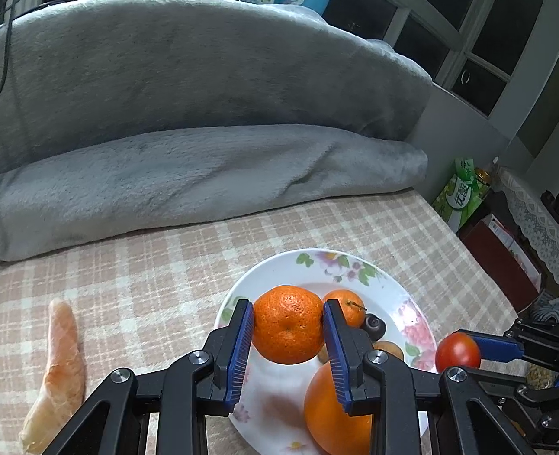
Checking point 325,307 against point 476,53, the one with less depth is point 325,307.
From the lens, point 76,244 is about 0.186 m away.
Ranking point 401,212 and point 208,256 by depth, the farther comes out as point 401,212.
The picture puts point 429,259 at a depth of 0.312 m.
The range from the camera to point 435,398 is 0.058 m.
